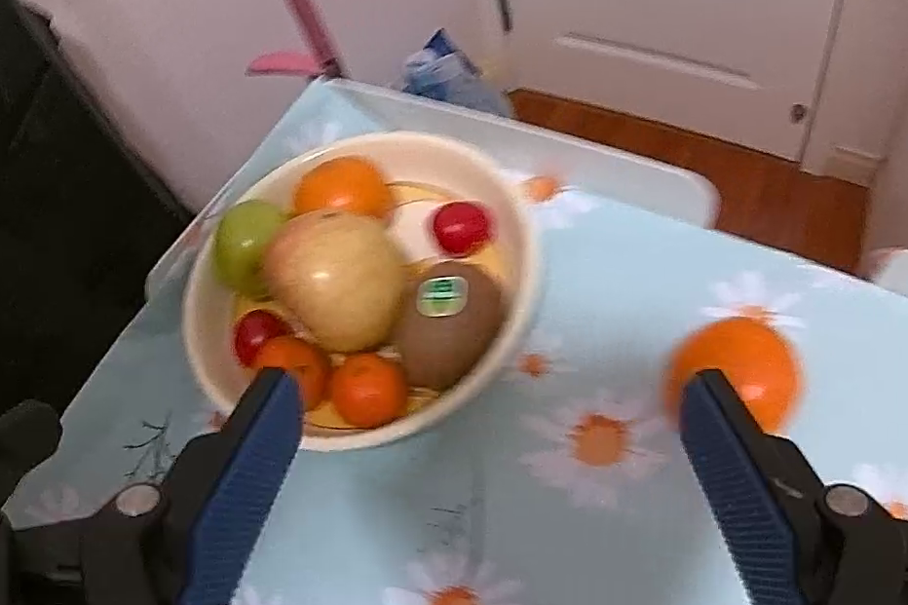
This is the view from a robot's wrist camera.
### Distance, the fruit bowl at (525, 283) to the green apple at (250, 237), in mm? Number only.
149

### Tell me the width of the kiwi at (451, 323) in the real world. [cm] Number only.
4.4

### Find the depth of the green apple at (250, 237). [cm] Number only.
30.6

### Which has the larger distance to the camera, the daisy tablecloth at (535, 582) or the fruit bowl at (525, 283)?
fruit bowl

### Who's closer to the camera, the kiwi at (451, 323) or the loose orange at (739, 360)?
loose orange

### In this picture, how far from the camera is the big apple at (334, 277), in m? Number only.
0.258

